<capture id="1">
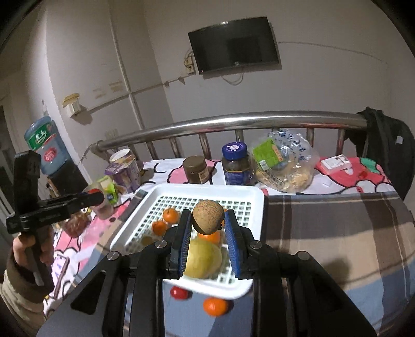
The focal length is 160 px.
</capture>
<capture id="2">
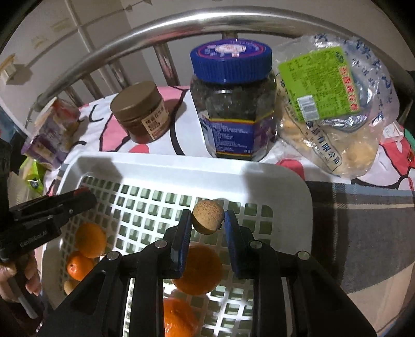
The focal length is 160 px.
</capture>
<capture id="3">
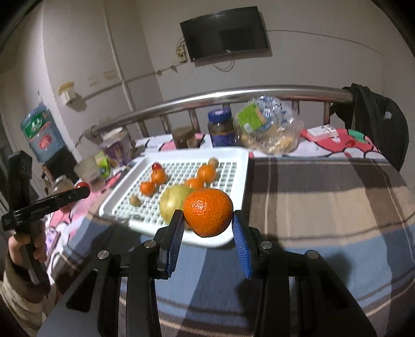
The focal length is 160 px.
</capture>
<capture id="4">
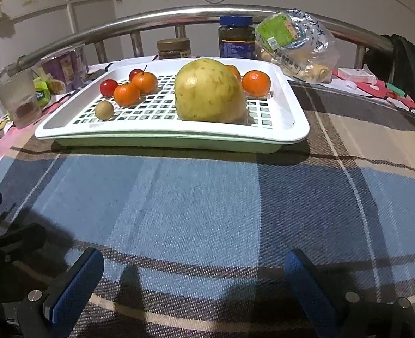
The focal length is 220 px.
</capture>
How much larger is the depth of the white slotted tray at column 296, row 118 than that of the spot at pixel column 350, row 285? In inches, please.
3.4 inches
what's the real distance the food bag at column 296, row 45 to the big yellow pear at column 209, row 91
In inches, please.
11.9 inches
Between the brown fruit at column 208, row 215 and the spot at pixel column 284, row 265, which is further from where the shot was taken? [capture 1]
The brown fruit at column 208, row 215
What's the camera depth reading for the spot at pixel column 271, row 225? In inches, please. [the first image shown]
12.2 inches
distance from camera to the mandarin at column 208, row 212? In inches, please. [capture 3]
4.0 inches
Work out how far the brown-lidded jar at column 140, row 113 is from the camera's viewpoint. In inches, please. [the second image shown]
7.0 inches
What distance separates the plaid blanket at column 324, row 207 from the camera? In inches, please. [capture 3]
8.9 inches
